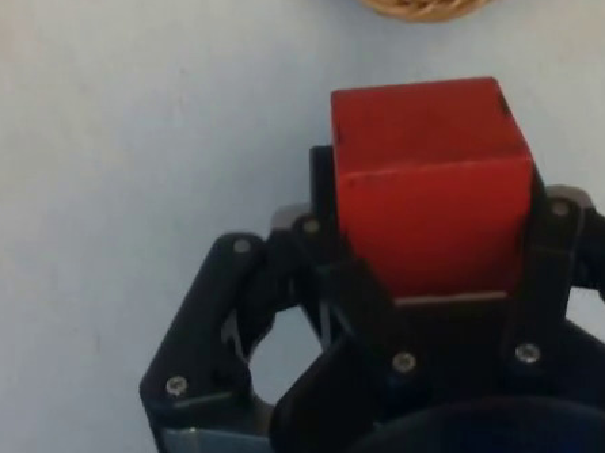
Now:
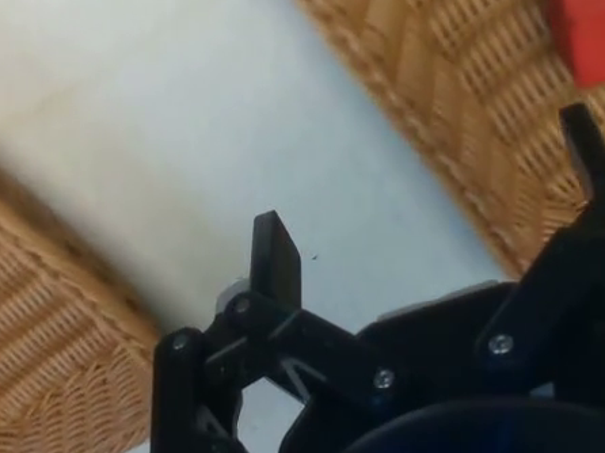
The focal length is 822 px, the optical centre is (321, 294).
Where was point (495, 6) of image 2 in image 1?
out of view
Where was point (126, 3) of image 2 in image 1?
out of view
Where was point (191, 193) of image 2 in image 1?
out of view
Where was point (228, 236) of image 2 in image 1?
out of view
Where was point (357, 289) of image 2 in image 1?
[116, 12]
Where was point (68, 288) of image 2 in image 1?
out of view
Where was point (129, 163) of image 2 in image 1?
out of view
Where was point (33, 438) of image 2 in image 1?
out of view
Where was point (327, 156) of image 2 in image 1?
out of view
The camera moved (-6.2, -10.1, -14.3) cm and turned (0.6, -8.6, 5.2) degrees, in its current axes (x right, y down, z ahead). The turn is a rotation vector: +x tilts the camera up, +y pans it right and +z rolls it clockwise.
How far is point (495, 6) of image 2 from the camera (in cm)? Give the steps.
Match in image 1: out of view, so can't triangulate
Estimated depth ~ 37.5 cm
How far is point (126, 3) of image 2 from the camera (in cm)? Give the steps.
Match in image 1: out of view, so can't triangulate
Estimated depth ~ 39.3 cm
